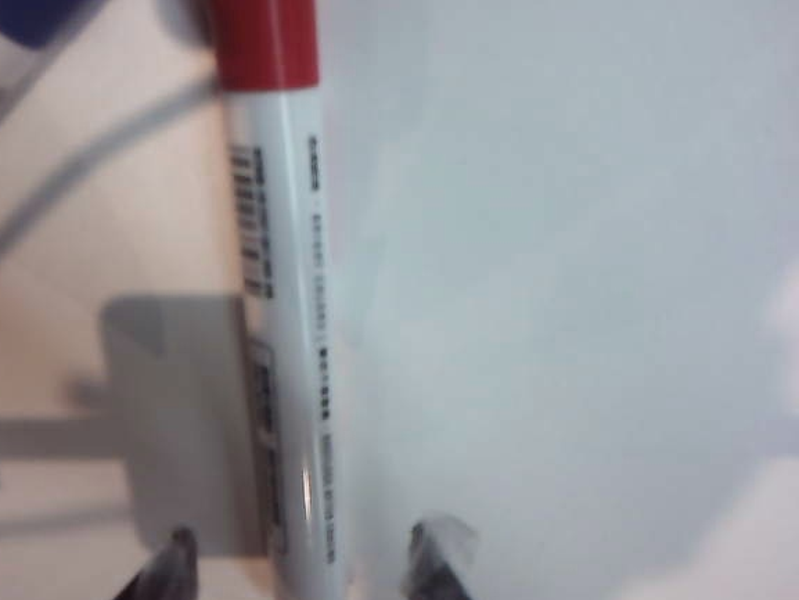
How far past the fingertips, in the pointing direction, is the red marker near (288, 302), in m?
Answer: 0.029
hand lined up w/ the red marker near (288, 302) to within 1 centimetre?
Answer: no
